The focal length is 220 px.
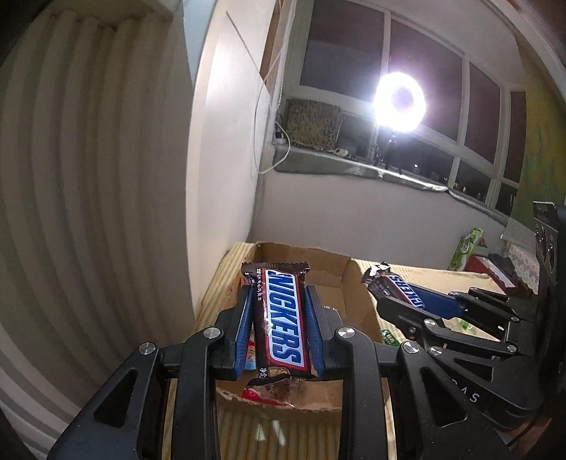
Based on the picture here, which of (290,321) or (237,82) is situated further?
(237,82)

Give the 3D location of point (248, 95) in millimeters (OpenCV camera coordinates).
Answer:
(-62, -287, 375)

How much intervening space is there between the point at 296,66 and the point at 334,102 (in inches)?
14.81

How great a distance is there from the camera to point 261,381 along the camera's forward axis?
7.7 centimetres

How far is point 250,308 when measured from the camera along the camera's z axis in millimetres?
99

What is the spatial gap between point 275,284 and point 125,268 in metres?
0.231

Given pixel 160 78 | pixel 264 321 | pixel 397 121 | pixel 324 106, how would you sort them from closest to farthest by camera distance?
pixel 264 321 < pixel 160 78 < pixel 397 121 < pixel 324 106

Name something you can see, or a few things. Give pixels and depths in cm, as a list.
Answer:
- chocolate bar [283,315]: 9.5 cm

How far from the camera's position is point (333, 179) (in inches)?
31.65

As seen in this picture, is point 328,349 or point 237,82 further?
point 237,82

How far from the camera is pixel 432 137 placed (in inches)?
52.00

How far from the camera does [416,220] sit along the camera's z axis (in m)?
0.856

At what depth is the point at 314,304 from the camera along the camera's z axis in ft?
0.315

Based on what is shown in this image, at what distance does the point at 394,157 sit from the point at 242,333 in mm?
1748

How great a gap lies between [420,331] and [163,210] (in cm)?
23.1

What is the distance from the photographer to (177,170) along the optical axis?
17.6cm

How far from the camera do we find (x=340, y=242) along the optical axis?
914 millimetres

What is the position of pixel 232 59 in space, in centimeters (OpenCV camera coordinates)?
(-6.5, -24.4, 22.5)
